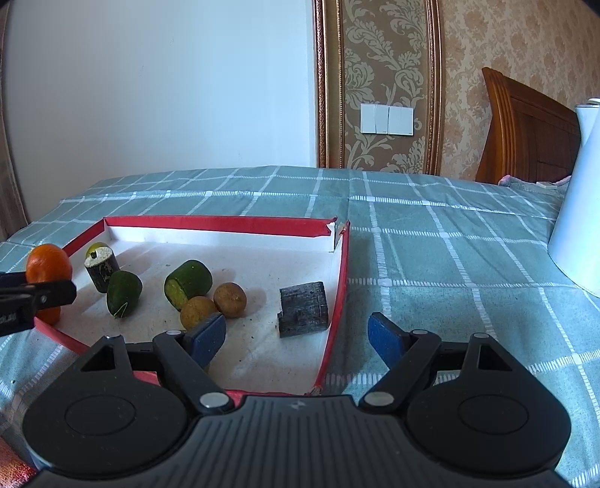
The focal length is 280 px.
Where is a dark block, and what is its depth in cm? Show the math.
Position in the image: (305, 314)
Edges: (297, 285), (305, 333)
Size in the image = sqrt((305 - 297)^2 + (333 - 285)^2) = 49 px
Physical size ≈ 3.2 cm
Distance = focal length * physical size / size in the image = 280 * 3.2 / 49 = 18.3 cm
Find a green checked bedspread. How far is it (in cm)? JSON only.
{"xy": [450, 258], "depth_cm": 26.9}
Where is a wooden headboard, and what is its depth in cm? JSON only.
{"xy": [528, 156], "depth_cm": 73.2}
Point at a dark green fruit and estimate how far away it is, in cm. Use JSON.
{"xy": [123, 292], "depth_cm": 19.6}
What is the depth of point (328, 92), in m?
0.67
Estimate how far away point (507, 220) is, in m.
0.35
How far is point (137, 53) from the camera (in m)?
0.60
